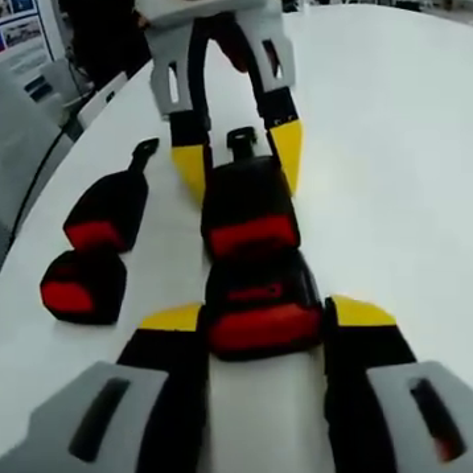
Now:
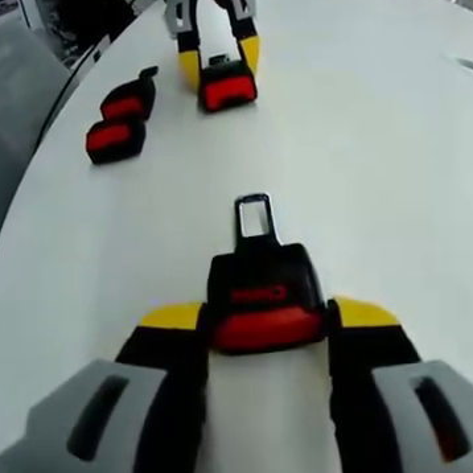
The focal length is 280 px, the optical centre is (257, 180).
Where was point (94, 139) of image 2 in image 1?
[50, 295]
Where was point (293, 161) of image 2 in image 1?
hidden
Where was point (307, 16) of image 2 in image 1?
[351, 63]
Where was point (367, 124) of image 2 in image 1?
[466, 289]
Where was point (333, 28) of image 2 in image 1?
[387, 82]
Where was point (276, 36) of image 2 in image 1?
[317, 95]
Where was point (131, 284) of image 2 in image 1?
out of view
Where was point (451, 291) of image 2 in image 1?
out of view
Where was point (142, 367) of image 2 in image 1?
on the gripper
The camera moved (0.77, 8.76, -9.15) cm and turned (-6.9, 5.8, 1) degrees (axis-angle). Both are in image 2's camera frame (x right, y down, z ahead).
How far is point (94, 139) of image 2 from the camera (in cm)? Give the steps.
In image 1: (50, 295)
Lens distortion: too large to triangulate
Depth by eye ≈ 20.3 cm
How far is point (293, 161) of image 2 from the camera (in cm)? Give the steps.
In image 1: hidden, so can't triangulate
Depth by eye ≈ 19.5 cm
